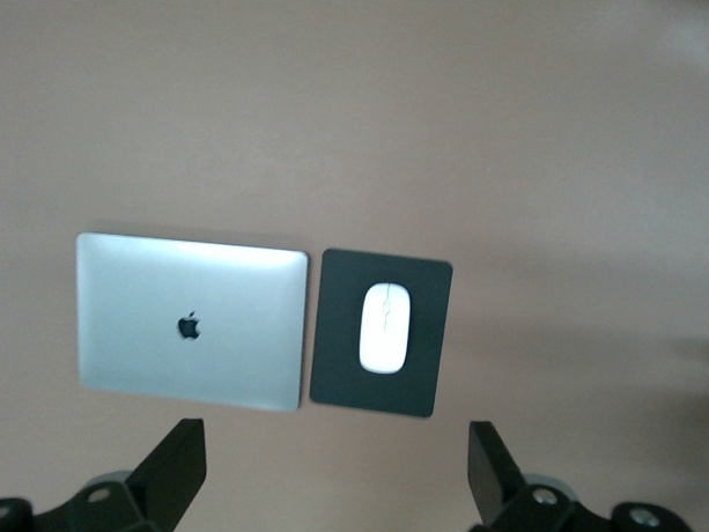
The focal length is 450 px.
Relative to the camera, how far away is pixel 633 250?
21.00 inches

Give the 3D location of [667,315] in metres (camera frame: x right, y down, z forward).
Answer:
(0.387, 0.061, 0.539)

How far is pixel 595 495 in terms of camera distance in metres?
0.574

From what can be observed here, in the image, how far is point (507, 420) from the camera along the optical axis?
22.54 inches

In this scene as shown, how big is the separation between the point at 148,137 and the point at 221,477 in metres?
0.464

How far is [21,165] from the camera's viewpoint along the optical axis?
589mm

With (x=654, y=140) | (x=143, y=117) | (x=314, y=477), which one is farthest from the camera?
(x=314, y=477)

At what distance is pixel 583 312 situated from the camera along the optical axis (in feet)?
1.797

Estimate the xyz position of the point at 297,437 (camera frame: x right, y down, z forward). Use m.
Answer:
(-0.076, 0.232, 0.601)

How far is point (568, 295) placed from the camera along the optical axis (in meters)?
0.547

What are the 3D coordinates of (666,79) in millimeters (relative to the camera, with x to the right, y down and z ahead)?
(360, -215, 508)

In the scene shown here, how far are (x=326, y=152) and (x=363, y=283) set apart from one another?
169mm

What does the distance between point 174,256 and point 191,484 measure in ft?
1.578

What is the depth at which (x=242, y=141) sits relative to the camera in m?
0.560

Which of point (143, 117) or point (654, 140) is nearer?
point (654, 140)

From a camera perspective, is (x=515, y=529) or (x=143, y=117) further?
(x=143, y=117)

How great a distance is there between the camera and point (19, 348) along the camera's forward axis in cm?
62.0

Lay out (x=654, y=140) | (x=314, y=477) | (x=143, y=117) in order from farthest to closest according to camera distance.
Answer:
(x=314, y=477) → (x=143, y=117) → (x=654, y=140)

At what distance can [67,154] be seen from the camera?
1.907 feet

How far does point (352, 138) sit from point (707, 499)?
25.50 inches

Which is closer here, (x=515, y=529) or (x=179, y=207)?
(x=515, y=529)

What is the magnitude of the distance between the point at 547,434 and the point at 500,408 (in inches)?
2.79

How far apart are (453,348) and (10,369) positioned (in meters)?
0.608
